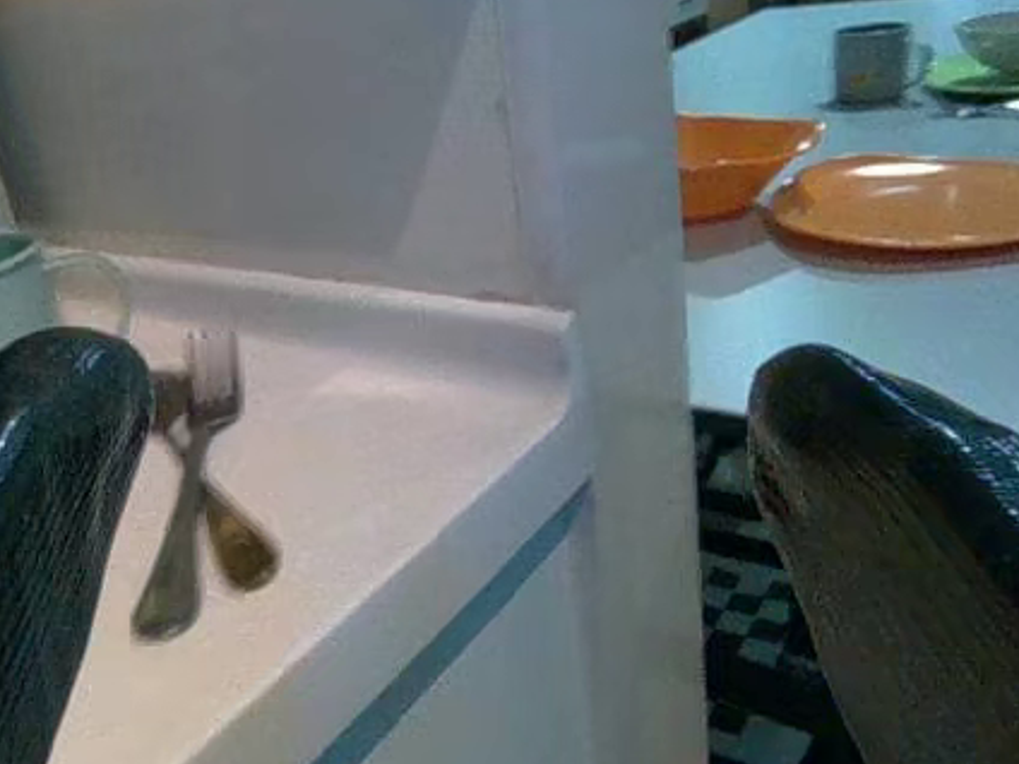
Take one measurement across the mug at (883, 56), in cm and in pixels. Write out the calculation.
True span ≈ 7.9 cm
Edges: (883, 25), (883, 102)
Span in pixels = 102 - 25 = 77 px
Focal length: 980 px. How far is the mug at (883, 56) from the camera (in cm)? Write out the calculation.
Distance from the camera = focal length * true span / span in pixels = 980 * 7.9 / 77 = 100.5 cm
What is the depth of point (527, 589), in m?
0.38
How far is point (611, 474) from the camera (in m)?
0.41
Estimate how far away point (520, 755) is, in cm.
39.0
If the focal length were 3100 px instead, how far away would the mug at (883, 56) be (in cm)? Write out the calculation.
Distance from the camera = focal length * true span / span in pixels = 3100 * 7.9 / 77 = 318.1 cm
